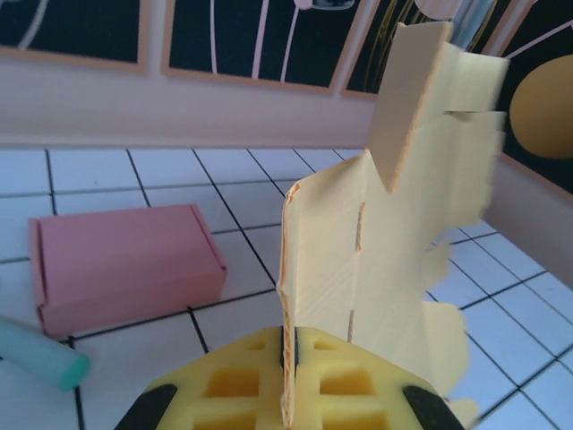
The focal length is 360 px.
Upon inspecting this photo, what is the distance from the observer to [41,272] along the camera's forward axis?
0.28m

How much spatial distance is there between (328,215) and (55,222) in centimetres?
30.7

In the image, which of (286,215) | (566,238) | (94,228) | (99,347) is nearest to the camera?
(286,215)

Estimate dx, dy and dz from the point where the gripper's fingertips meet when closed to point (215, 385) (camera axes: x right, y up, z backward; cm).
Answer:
(-1.5, 0.1, 2.5)

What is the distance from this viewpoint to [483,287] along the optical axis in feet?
1.67

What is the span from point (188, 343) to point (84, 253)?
0.389 ft

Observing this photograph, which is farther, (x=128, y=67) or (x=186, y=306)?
(x=128, y=67)

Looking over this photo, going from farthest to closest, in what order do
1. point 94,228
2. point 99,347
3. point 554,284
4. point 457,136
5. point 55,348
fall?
point 554,284, point 94,228, point 99,347, point 55,348, point 457,136

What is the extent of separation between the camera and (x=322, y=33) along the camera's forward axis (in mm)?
601

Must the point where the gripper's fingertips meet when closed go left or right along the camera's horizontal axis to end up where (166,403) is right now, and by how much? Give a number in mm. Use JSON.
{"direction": "left", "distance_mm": 21}

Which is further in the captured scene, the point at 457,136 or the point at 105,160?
the point at 105,160

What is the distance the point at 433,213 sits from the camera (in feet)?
0.71

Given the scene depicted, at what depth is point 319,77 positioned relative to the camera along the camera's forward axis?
2.150 ft

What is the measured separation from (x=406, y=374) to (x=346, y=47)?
674 millimetres

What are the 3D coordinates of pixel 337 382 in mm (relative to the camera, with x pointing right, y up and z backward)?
(11, -33, -71)

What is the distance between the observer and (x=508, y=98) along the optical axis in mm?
686

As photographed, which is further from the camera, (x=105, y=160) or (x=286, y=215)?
(x=105, y=160)

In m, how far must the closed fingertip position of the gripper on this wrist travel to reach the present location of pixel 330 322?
0.03

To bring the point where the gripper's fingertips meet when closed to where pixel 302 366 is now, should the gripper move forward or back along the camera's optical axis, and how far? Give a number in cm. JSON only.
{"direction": "back", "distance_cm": 2.4}

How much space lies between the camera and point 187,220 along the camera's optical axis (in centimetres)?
37.4

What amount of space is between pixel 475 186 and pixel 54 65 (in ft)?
1.64

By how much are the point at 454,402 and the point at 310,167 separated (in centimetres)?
42.3

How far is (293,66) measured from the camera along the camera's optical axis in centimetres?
61.4

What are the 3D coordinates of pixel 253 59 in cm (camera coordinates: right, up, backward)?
(-5.0, 25.4, -57.0)

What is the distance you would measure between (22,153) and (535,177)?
828mm

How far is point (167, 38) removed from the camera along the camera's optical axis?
0.49 m

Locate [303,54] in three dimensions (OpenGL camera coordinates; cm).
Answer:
(3.1, 28.0, -60.7)
